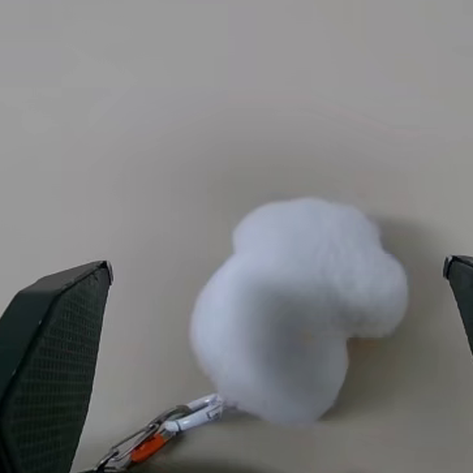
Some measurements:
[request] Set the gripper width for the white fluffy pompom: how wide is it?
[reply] about 44 mm
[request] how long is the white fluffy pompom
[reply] about 68 mm
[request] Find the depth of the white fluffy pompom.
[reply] about 144 mm
